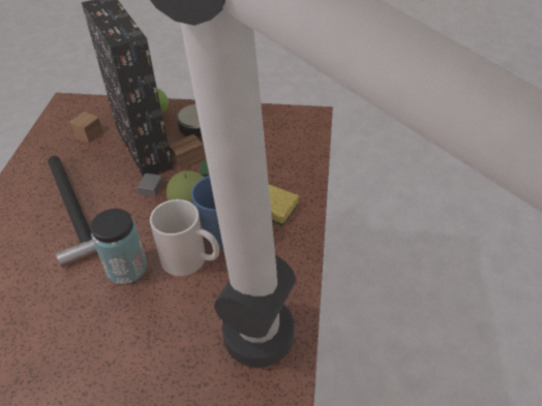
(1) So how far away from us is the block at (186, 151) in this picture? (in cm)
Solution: 108.5
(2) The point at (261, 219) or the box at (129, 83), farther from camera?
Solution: box at (129, 83)
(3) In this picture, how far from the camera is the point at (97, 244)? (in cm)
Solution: 84.1
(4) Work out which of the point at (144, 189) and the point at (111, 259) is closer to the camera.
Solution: point at (111, 259)
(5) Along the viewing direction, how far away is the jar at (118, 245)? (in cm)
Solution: 83.8
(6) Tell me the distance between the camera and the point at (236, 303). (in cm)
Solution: 70.5
